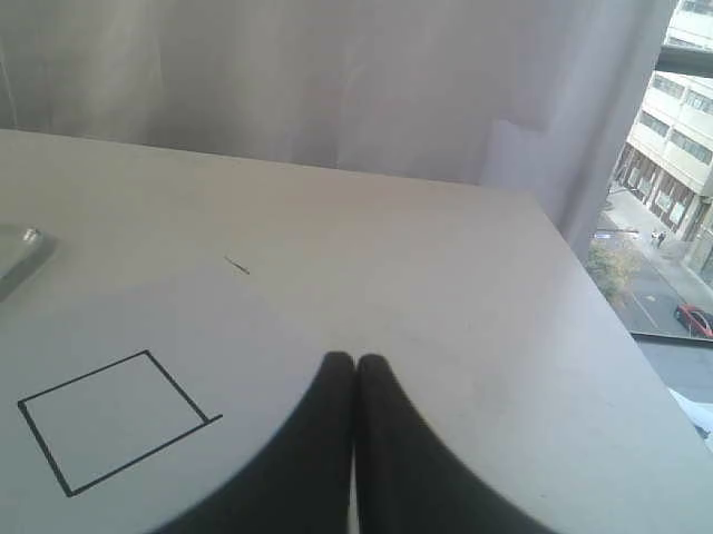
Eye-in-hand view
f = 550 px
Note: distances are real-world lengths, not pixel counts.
Between point (x=540, y=495) and point (x=481, y=431), how far is it? Use a full sentence.
The vector from point (x=481, y=431) to point (x=540, y=495) has a length of 49mm.
How far is the square from me, looking through this camera? Use a full sentence.
The distance between the lens and the square is 322mm.
